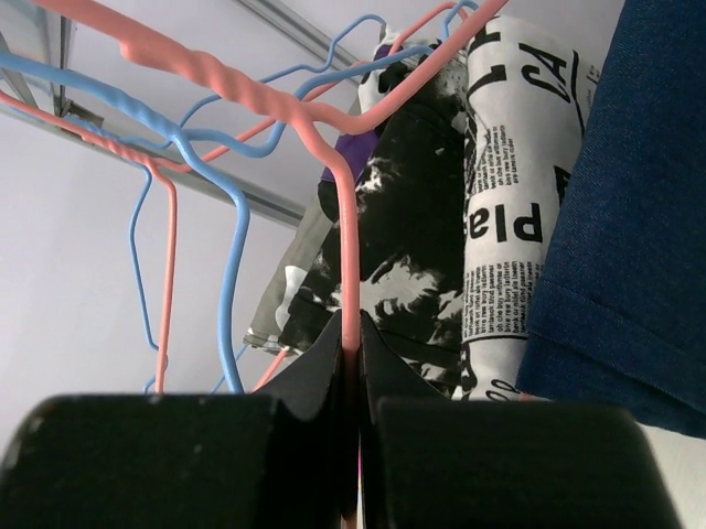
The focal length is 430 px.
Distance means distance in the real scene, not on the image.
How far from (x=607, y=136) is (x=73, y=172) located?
616 millimetres

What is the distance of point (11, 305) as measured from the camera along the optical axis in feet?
1.85

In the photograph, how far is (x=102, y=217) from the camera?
59.2 centimetres

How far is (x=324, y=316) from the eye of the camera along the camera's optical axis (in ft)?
0.94

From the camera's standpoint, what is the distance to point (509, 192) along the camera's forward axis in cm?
21.6

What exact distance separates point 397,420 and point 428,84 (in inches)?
11.49

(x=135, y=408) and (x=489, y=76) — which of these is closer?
(x=135, y=408)

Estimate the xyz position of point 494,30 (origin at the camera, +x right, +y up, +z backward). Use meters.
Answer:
(0.083, 0.144, -0.260)

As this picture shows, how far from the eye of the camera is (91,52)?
56.2 cm

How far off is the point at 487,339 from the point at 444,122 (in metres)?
0.16

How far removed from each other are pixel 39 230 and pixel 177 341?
9.97 inches

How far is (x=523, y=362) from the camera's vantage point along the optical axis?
169 mm

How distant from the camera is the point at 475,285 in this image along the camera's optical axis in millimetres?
209

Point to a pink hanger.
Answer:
(352,254)

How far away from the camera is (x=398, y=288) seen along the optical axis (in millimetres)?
303

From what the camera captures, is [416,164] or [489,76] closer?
[489,76]

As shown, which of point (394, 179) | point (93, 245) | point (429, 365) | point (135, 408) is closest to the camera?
point (135, 408)

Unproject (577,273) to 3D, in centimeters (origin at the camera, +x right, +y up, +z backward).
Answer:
(8.2, -0.2, -16.0)
